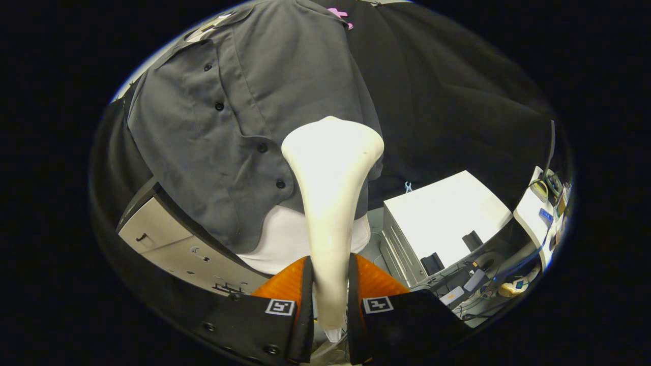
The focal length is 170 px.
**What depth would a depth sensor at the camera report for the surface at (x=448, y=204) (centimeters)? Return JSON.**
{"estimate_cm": 59.5}

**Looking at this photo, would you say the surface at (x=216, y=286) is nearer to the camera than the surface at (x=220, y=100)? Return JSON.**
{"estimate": false}

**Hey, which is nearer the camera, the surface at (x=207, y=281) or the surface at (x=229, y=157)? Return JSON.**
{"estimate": "surface at (x=229, y=157)"}

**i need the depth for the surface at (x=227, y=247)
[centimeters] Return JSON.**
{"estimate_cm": 32.9}

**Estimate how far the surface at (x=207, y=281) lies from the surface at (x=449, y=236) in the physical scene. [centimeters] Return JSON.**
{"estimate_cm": 107.6}

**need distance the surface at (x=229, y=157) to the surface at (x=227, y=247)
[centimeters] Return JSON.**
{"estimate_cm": 26.0}

